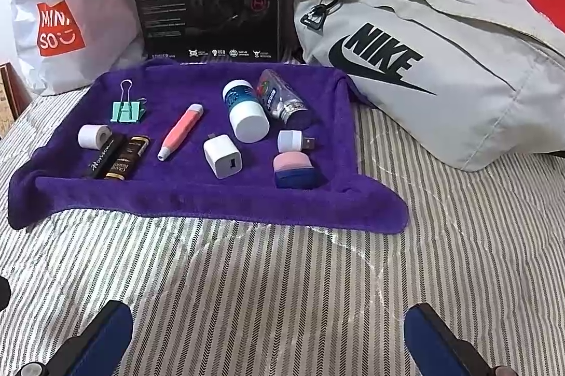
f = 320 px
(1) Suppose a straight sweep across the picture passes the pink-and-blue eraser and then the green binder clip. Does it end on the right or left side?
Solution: Left.
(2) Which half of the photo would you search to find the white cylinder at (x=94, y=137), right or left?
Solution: Left.
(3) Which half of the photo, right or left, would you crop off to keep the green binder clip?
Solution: Right.
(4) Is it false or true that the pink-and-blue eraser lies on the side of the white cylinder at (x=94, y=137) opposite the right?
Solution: False.
